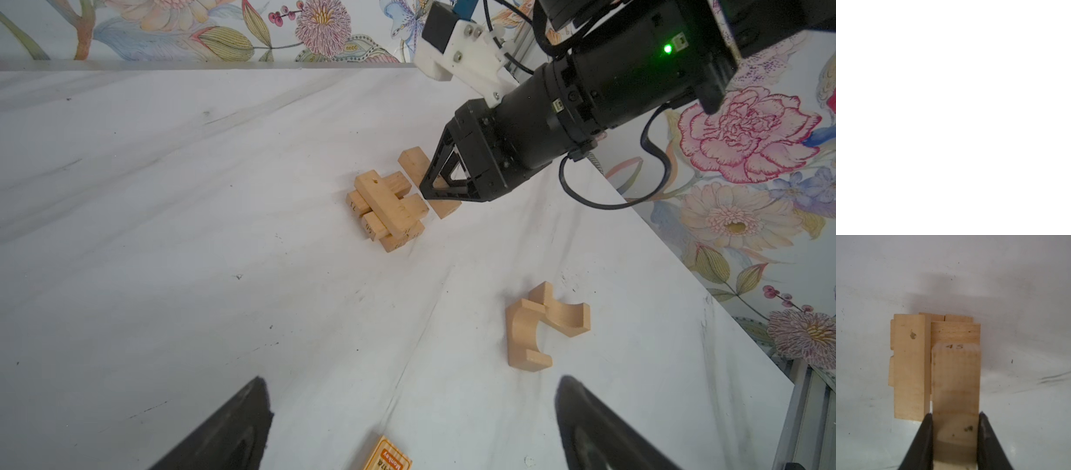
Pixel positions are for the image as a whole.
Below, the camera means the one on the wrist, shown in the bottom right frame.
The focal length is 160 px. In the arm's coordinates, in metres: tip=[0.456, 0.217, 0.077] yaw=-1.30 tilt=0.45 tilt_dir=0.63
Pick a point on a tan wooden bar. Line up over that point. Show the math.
Tan wooden bar: pixel (956, 384)
Spot straight below the gripper: (952, 422)
Error right in the picture ≈ 0.004 m
Error up in the picture ≈ 0.026 m
Picture right, in the arm's axes = (cos(yaw), sin(yaw)) = (cos(-1.30), sin(-1.30)) = (0.267, -0.964)
Picture up, in the arm's axes = (-sin(yaw), cos(yaw)) = (0.964, 0.267)
Move = error right * picture right + error up * picture up = 0.004 * (0.267, -0.964) + 0.026 * (0.964, 0.267) = (0.026, 0.003) m
Goal = tip + move = (0.456, 0.217) + (0.026, 0.003) = (0.482, 0.220) m
Distance to move = sqrt(0.026^2 + 0.003^2) = 0.026 m
Lined up before moving (within 0.02 m)? 0.026 >= 0.02, so no
